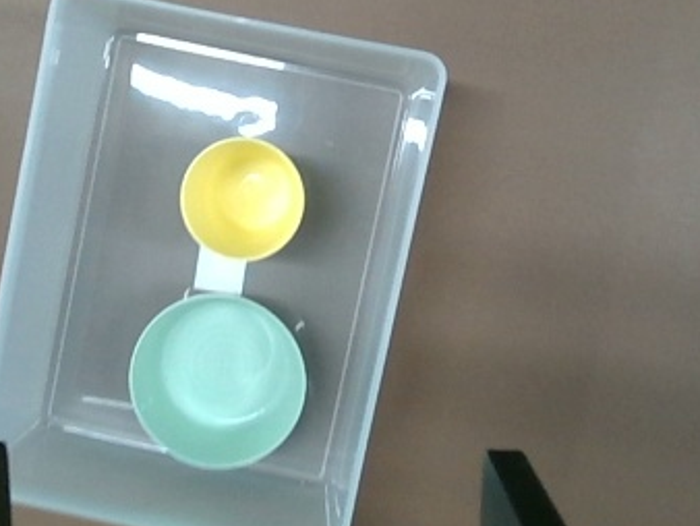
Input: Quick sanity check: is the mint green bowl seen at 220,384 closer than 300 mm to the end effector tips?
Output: Nope
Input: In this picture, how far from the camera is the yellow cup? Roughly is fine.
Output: Depth: 543 mm.
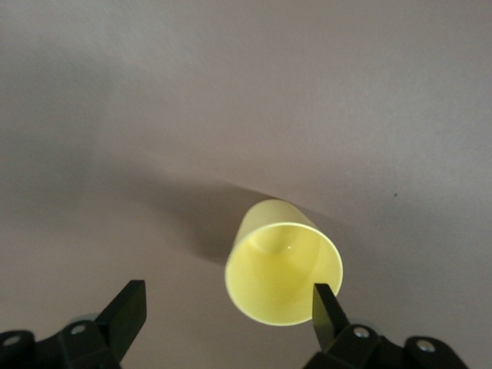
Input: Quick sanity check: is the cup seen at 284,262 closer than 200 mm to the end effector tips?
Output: Yep
